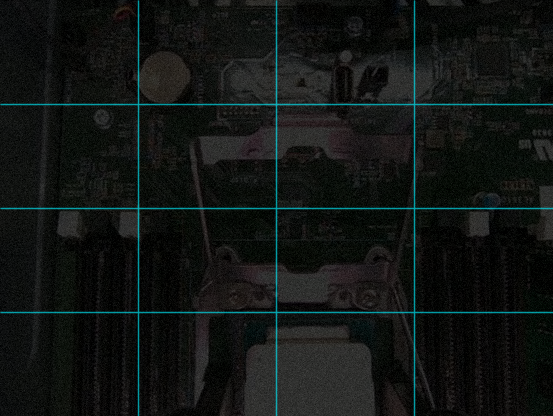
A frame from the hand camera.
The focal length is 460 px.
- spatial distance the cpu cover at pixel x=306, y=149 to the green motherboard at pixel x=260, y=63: 37 millimeters
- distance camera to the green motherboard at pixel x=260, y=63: 171 millimeters
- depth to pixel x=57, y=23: 169 millimeters
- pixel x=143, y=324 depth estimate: 164 millimeters
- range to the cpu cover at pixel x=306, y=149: 169 millimeters
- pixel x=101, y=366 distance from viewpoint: 164 millimeters
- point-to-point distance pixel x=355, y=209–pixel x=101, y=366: 107 millimeters
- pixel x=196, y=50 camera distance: 172 millimeters
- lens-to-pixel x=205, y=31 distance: 172 millimeters
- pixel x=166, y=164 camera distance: 169 millimeters
